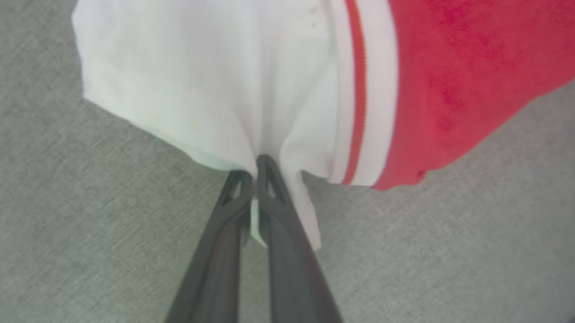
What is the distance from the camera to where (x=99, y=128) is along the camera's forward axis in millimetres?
102

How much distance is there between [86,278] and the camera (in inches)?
4.48

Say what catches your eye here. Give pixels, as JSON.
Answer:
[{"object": "jersey sleeve", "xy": [177, 65]}]

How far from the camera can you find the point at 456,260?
0.467 ft

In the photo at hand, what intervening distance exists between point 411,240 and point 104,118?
5.81 inches

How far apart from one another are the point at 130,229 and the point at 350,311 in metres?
0.112

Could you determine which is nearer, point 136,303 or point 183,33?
point 183,33

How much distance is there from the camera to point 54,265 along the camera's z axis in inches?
4.35

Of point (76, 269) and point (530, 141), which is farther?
point (530, 141)

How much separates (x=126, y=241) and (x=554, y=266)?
22.9 cm

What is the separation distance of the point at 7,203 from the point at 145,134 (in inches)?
2.74

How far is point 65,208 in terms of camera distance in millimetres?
107

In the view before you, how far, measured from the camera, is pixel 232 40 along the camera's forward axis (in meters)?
0.095

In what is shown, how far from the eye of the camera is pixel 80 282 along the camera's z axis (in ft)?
0.373

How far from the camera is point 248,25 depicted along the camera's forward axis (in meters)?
0.094

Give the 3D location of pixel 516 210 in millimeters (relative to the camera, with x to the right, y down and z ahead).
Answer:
(115, 25, 142)

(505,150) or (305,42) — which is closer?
(305,42)

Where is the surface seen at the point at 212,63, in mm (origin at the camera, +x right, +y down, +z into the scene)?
(-28, -37, 95)
